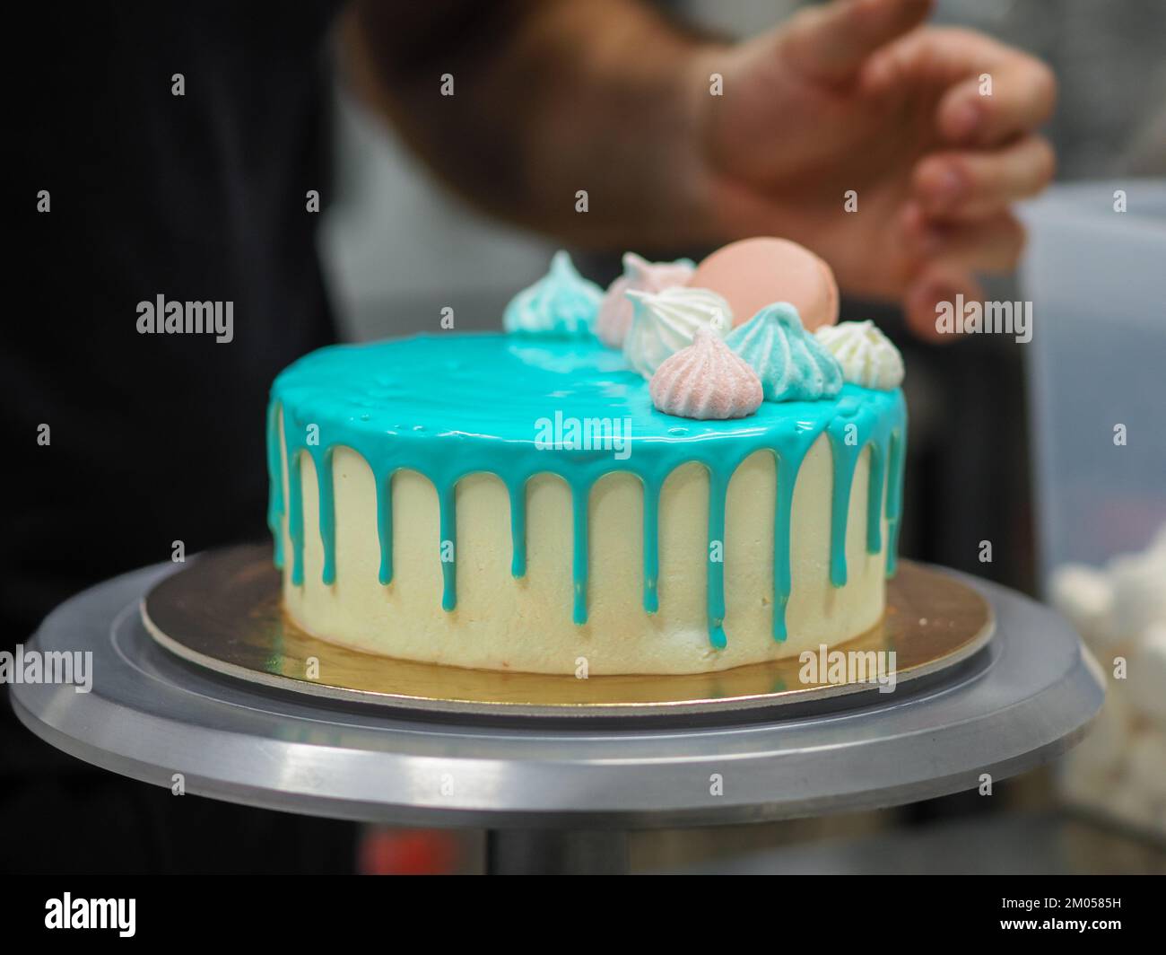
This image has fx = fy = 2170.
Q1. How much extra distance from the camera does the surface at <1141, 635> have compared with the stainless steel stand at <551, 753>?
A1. 26.1 centimetres

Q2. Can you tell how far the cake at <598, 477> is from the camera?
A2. 62.3 centimetres

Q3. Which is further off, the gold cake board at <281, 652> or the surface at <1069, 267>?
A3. the surface at <1069, 267>

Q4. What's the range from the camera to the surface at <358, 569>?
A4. 65.9 centimetres

